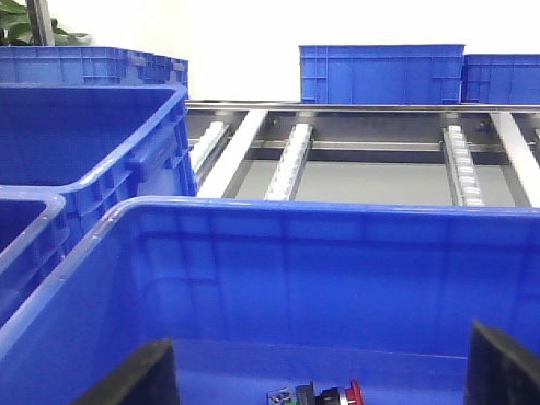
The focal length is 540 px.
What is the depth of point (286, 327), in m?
0.512
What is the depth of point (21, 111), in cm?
78.8
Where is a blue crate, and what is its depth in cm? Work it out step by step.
Location: (339, 73)
Edges: (301, 74), (460, 74)
Size in pixels = 460 - 301 = 159 px
True size ~ 39.1 cm
Distance = focal length * true size / size in pixels = 540 * 39.1 / 159 = 132.8 cm
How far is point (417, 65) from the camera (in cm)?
131.4
